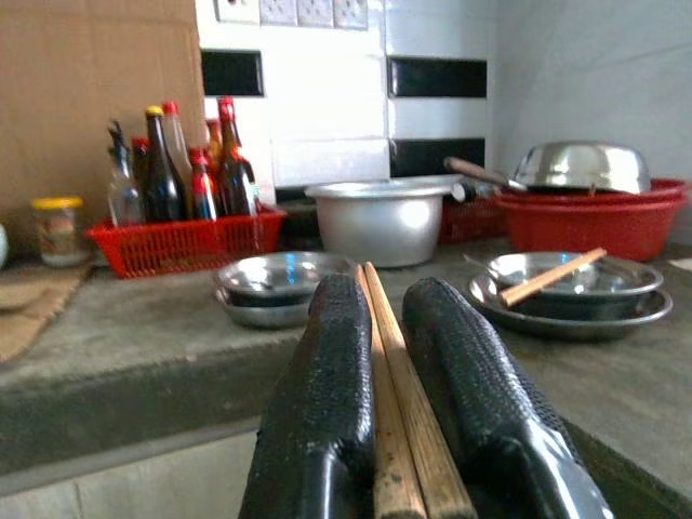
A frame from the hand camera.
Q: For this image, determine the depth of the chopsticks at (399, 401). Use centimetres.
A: 7.5 centimetres
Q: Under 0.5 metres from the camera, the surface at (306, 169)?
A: no
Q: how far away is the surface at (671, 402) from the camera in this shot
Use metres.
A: 0.298 metres
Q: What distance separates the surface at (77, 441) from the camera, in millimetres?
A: 385 millimetres
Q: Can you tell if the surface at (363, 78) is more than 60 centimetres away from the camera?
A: yes
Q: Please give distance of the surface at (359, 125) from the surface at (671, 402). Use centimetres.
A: 85.1 centimetres
